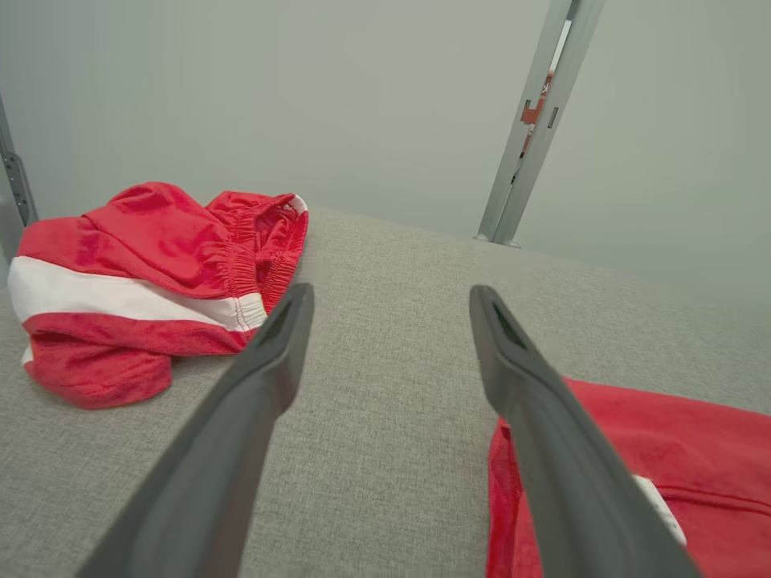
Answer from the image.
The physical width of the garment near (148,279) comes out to 8in.
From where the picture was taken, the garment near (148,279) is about 9in away.
